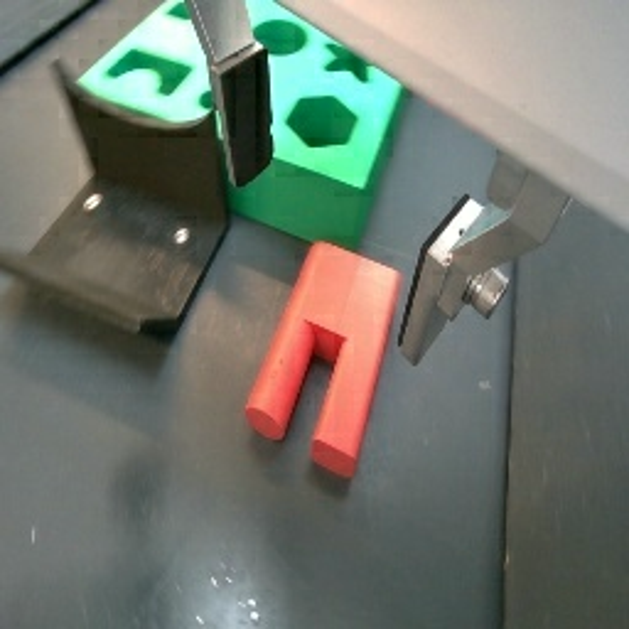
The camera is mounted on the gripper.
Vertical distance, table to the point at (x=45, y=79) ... 0.000 metres
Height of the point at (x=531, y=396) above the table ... 0.017 metres
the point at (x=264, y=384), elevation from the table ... 0.023 metres
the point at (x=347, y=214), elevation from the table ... 0.030 metres
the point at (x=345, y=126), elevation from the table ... 0.037 metres
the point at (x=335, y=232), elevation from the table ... 0.016 metres
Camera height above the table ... 0.205 metres
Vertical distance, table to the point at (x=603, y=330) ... 0.044 metres
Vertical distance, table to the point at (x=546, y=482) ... 0.023 metres
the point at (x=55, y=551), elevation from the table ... 0.000 metres
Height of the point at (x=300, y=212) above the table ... 0.020 metres
